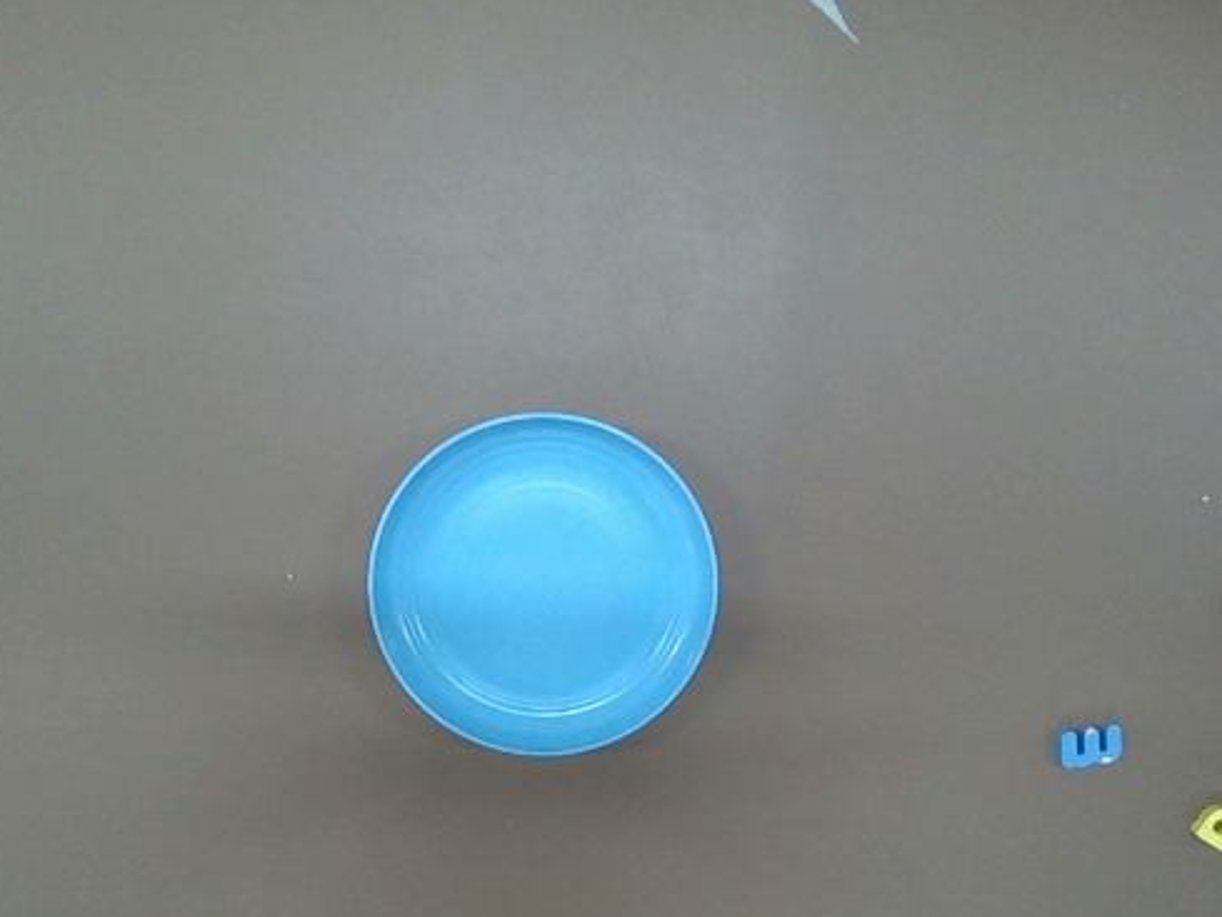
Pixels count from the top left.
Width across the round sky-blue plate at (546, 570), please. Answer in a sentence.
The span of the round sky-blue plate at (546, 570) from edge to edge is 20 centimeters.
